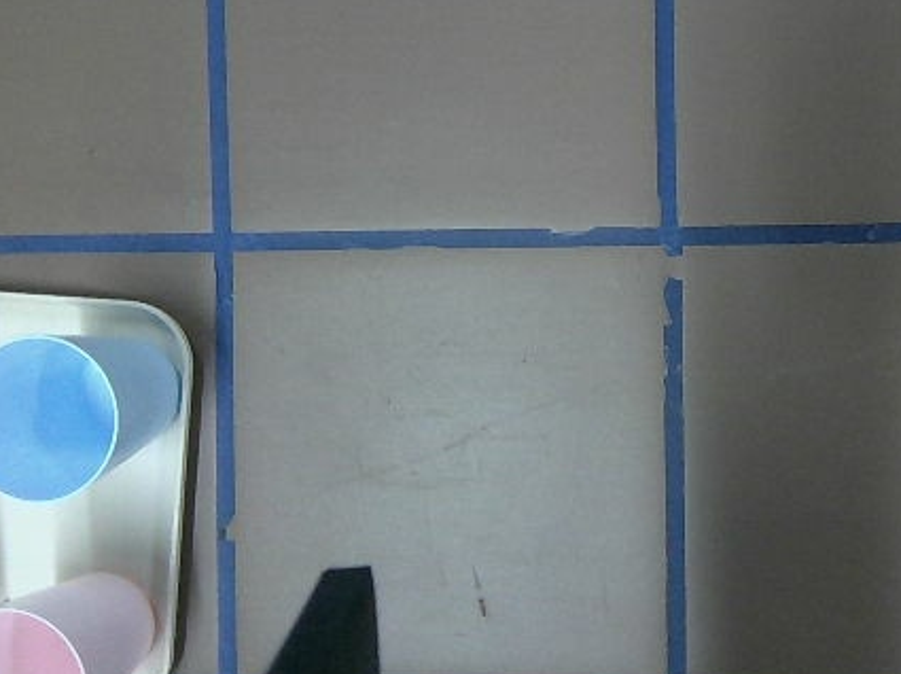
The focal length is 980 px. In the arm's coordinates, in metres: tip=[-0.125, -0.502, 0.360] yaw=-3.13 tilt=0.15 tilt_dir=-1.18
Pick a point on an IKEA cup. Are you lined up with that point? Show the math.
IKEA cup: at (54, 408)
Spot straight below the gripper: (656, 358)
Gap right in the image ≈ -0.304 m
Gap up in the image ≈ -0.020 m
Image right, in the arm's axes = (cos(yaw), sin(yaw)) = (cos(-3.13), sin(-3.13)) = (-1.000, -0.012)
Image up, in the arm's axes = (-sin(yaw), cos(yaw)) = (0.012, -1.000)
Move = gap right × image right + gap up × image up = -0.304 × (-1.000, -0.012) + (-0.020) × (0.012, -1.000) = (0.304, 0.024) m
Target = tip + move = (-0.125, -0.502) + (0.304, 0.024) = (0.179, -0.478) m
Length of the move = √(0.304² + 0.024²) = 0.305 m
Lined up (within 0.02 m)? 0.305 ≥ 0.02, so no
